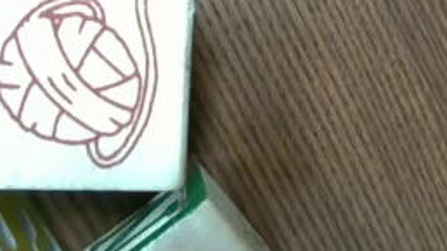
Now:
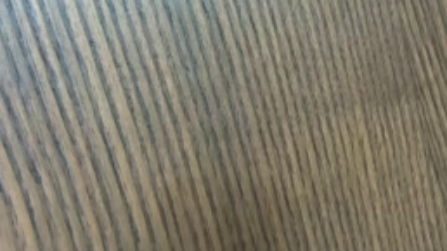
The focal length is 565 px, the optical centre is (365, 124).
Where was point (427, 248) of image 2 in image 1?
out of view
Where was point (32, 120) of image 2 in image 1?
out of view
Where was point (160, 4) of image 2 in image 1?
out of view
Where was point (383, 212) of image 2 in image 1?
out of view
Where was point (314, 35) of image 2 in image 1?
out of view
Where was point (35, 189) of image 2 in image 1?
out of view
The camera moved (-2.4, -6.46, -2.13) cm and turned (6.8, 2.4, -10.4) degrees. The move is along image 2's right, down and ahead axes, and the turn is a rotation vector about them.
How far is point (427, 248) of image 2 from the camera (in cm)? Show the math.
Match in image 1: out of view, so can't triangulate
Depth by eye ≈ 13.6 cm
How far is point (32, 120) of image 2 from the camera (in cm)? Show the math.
Match in image 1: out of view, so can't triangulate
Depth by eye ≈ 10.6 cm
